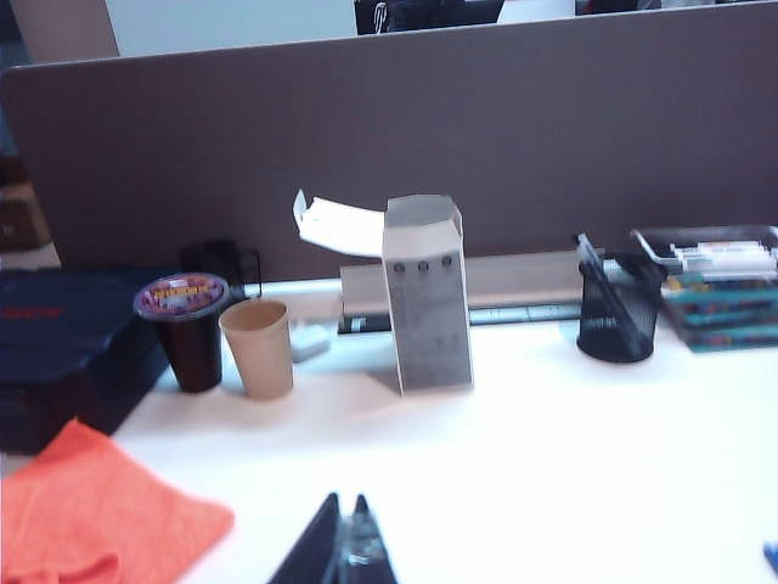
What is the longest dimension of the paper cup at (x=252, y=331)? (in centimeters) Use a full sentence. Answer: The estimated length of the paper cup at (x=252, y=331) is 11.2 centimeters.
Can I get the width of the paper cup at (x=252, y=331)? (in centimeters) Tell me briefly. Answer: Width-wise, the paper cup at (x=252, y=331) comes in at 5.9 centimeters.
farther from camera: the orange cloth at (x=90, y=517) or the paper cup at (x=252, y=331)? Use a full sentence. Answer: Measured from the camera, the farther of the orange cloth at (x=90, y=517) and the paper cup at (x=252, y=331) is the paper cup.
